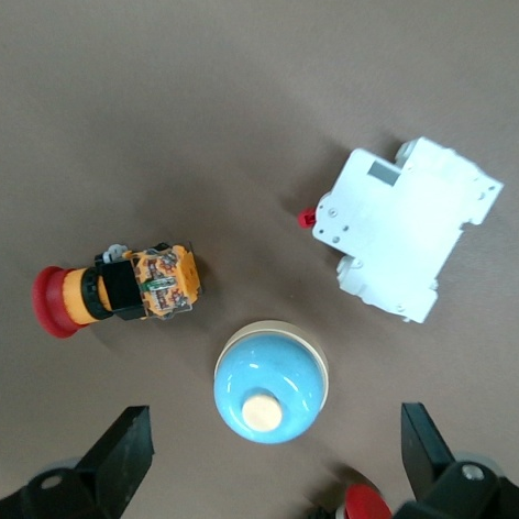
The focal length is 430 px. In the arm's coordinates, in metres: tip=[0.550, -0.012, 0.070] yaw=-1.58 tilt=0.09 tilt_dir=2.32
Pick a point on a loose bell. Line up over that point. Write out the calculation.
Loose bell: at (272, 382)
Spot straight below the gripper: (288, 356)
Offset right in the image ≈ -0.008 m
Offset up in the image ≈ -0.010 m
Image right, in the arm's axes = (cos(yaw), sin(yaw)) = (cos(-1.58), sin(-1.58)) = (-0.009, -1.000)
Image up, in the arm's axes = (-sin(yaw), cos(yaw)) = (1.000, -0.009)
Move = offset right × image right + offset up × image up = -0.008 × (-0.009, -1.000) + (-0.010) × (1.000, -0.009) = (-0.010, 0.008) m
Goal = tip + move = (0.550, -0.012) + (-0.010, 0.008) = (0.540, -0.004) m
Length of the move = √((-0.010)² + 0.008²) = 0.013 m
Lined up before moving (within 0.02 m)? 0.013 < 0.02, so yes
